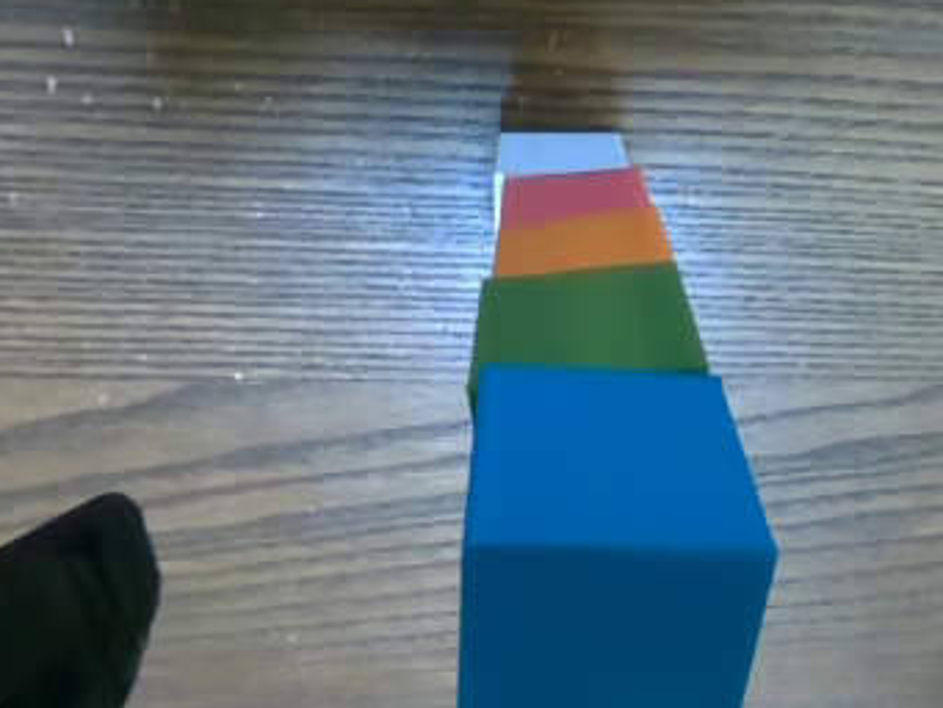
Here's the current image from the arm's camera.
Q1. Say whether the blue cube at (618, 571) is less than 4.6 centimetres from the pincer tips.
A1. Yep

